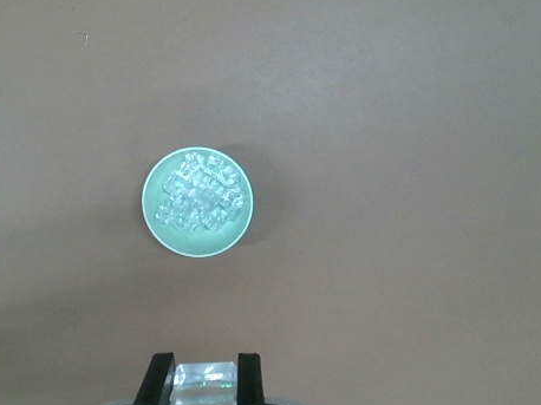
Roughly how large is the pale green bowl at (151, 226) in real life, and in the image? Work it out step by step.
Physical span ~ 13.7 cm
Edges: (141, 202), (253, 202)
Apparent span = 253 - 141 = 112 px
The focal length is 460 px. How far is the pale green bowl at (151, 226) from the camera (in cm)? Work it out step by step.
Depth = focal length * physical span / apparent span = 460 * 13.7 / 112 = 56.3 cm
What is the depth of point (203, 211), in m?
0.580
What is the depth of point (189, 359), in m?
0.642
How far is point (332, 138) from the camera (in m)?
0.584
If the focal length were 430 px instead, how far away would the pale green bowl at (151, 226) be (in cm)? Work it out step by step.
Depth = focal length * physical span / apparent span = 430 * 13.7 / 112 = 52.6 cm
